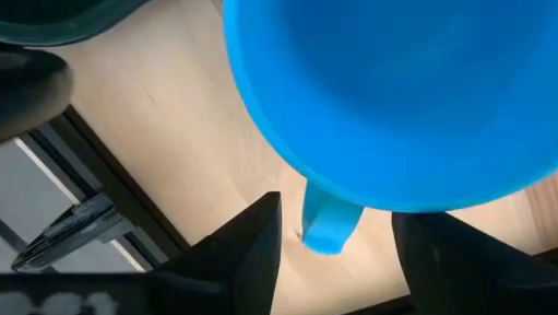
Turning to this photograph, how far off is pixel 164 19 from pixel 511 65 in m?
0.14

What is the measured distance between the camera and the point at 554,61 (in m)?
0.08

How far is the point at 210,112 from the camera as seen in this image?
0.585ft

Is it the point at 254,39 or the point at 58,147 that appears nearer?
the point at 254,39

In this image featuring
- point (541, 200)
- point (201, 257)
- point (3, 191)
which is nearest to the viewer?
point (201, 257)

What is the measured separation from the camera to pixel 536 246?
0.620 ft

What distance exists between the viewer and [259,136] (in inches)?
7.12

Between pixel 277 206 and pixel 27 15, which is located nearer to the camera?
pixel 277 206

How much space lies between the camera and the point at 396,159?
95mm

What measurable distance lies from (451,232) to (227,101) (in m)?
0.13

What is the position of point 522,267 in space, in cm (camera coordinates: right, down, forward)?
(4.3, 2.0, 5.9)

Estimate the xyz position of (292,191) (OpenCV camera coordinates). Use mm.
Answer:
(8, 19, 194)

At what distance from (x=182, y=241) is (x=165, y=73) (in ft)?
0.34

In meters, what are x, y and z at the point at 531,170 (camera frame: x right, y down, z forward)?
(0.056, 0.003, 0.074)

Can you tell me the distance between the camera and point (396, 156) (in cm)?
9.5

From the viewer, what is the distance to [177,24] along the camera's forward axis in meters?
0.16

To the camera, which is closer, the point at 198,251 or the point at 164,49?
the point at 198,251

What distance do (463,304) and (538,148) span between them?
0.132 feet

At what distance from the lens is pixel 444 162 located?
0.295 ft

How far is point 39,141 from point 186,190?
2.89 inches

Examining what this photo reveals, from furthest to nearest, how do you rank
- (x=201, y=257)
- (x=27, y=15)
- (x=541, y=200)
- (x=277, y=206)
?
(x=541, y=200) > (x=27, y=15) > (x=277, y=206) > (x=201, y=257)

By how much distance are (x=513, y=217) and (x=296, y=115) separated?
0.16m

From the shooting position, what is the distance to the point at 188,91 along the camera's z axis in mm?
175
